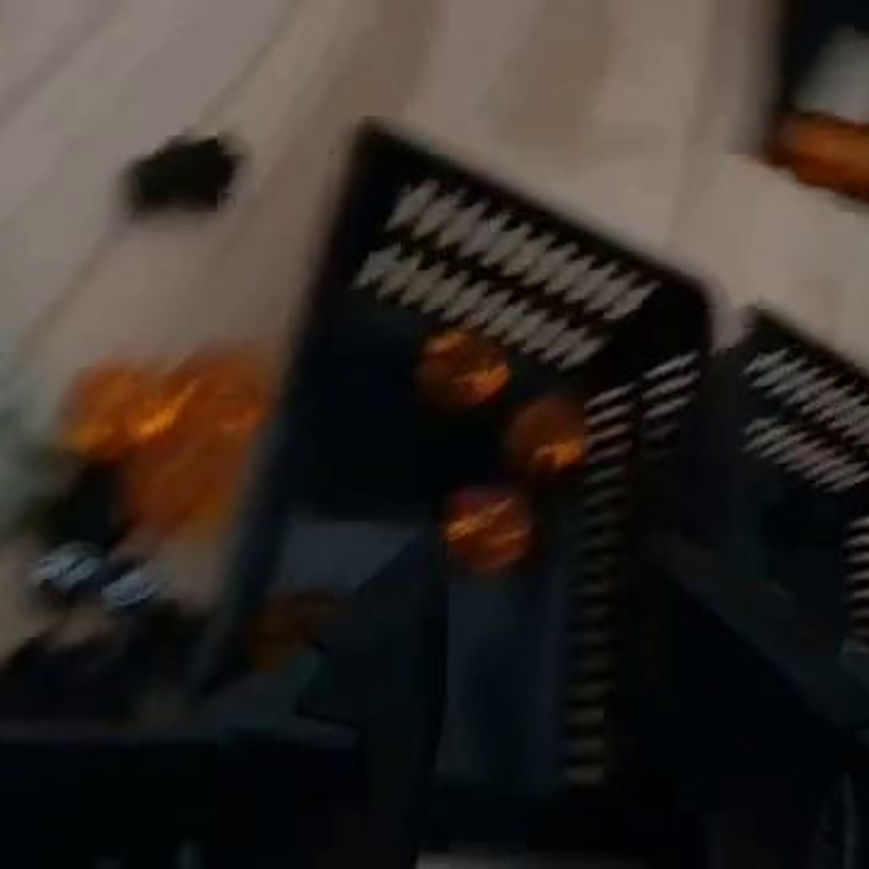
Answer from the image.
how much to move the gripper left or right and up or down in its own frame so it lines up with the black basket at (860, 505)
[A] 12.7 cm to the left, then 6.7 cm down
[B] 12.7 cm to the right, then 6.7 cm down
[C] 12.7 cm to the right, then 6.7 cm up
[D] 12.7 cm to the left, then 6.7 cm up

[B]

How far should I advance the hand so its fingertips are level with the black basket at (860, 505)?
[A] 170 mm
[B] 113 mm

[A]

